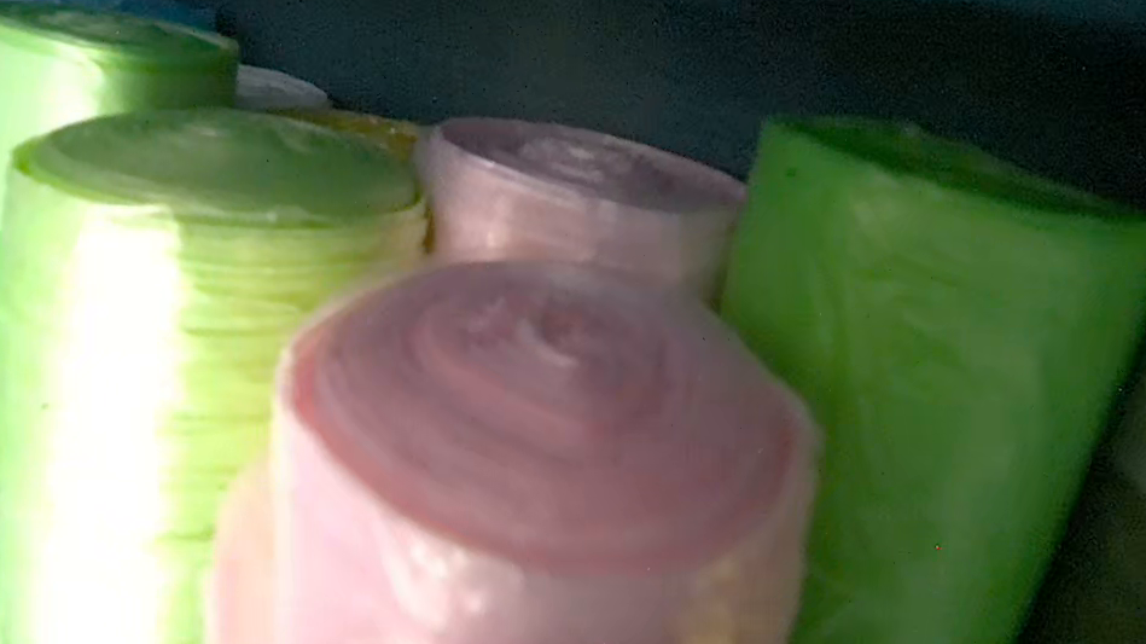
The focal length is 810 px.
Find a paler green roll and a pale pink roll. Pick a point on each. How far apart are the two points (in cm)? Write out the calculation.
Paler green roll: at (944, 293), depth ≈ 8.0 cm
Pale pink roll: at (541, 192), depth ≈ 9.9 cm
Offset across the image ≈ 4.0 cm
Depth offset = 9.9 − 8.0 = 1.9 cm
Total distance = √(offset across the image² + depth offset²) = √(4.0² + 1.9²) = 4.4 cm
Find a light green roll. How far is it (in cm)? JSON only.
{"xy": [187, 222], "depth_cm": 8.2}
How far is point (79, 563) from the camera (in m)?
0.093
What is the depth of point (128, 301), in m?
0.083
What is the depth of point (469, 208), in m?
0.102
